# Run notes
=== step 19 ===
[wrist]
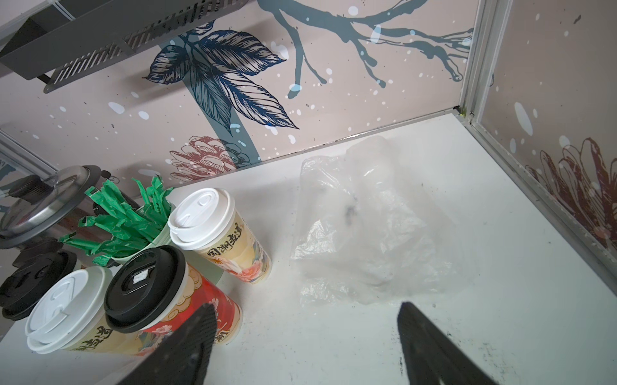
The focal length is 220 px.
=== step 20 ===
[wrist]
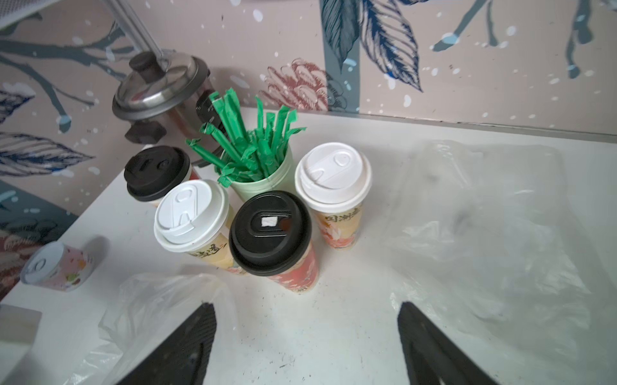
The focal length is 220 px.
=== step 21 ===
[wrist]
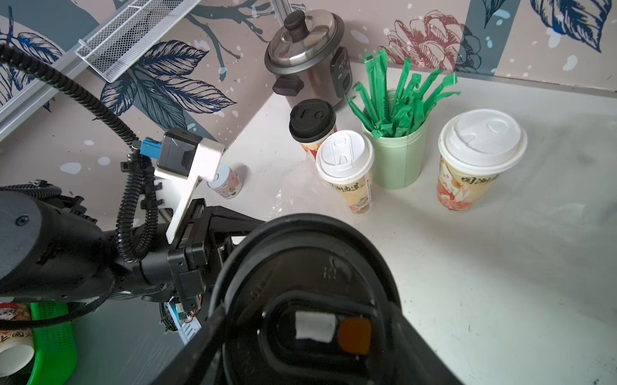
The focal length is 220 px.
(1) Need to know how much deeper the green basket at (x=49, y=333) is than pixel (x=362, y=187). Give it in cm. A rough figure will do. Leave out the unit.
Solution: 16
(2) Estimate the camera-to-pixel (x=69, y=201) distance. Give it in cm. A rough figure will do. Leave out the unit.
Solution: 21
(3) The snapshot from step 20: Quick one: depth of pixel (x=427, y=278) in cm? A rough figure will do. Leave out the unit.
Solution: 33
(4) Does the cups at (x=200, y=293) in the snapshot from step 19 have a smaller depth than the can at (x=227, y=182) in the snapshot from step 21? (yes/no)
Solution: Yes.
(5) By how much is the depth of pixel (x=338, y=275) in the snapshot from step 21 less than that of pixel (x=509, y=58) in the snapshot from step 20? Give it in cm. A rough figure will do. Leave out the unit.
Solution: 31
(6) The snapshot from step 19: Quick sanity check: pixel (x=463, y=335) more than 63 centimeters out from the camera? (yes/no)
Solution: No.
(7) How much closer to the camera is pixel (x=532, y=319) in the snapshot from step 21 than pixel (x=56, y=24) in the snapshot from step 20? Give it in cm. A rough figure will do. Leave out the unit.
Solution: 19
